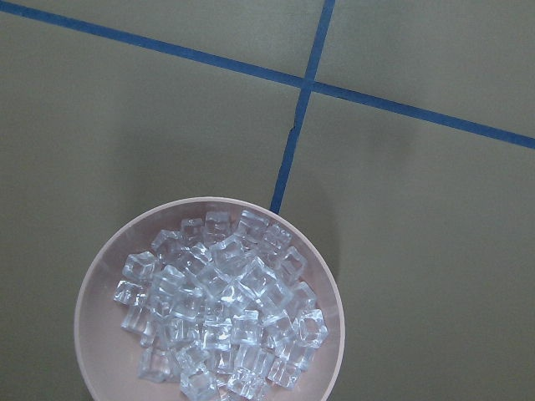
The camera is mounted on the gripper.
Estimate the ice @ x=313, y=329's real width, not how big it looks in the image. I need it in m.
0.023
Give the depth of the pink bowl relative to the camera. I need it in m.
0.321
